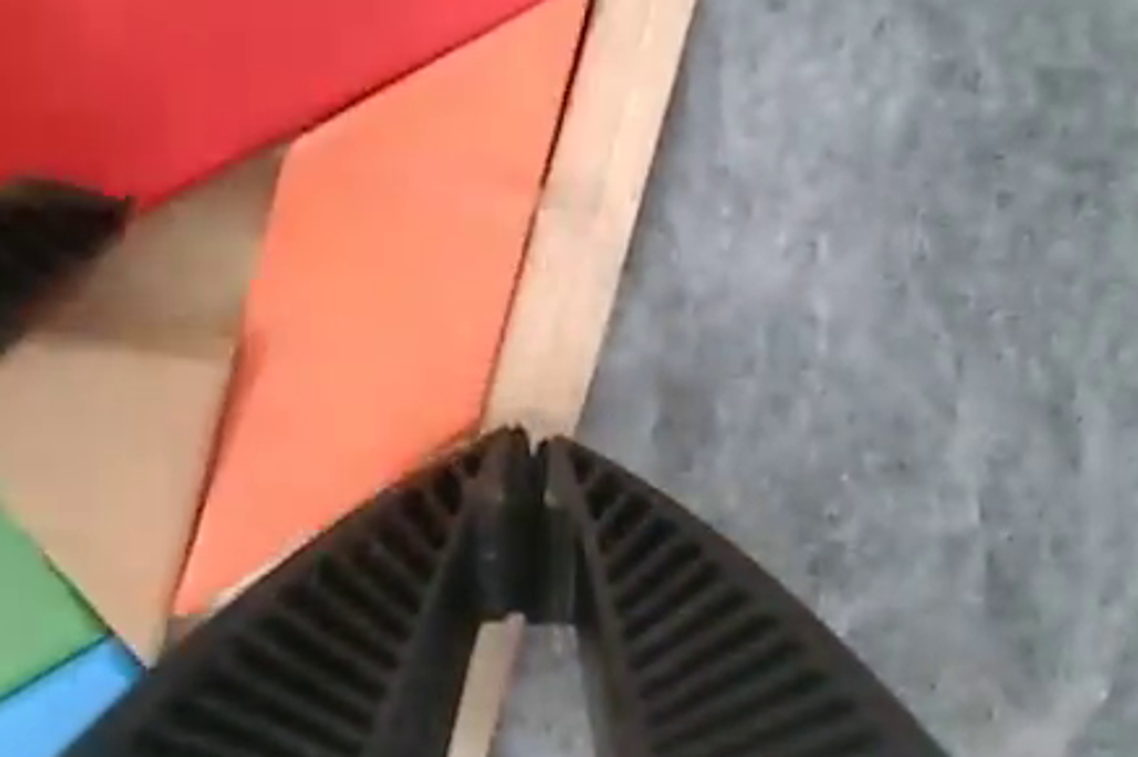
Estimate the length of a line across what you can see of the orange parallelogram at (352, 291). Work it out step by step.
True size ≈ 2.7 cm
Opposite edges: (256, 266), (503, 332)
Size in pixels = √((503 - 256)² + (332 - 266)²) = 256 px
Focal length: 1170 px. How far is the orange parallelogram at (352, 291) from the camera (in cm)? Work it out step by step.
Distance = focal length × true size / size in pixels = 1170 × 2.7 / 256 = 12.3 cm
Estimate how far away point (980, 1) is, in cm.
14.1
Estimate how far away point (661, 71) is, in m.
0.131
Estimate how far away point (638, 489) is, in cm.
11.1
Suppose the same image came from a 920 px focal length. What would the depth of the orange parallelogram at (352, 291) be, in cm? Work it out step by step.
Distance = focal length × true size / size in pixels = 920 × 2.7 / 256 = 9.7 cm
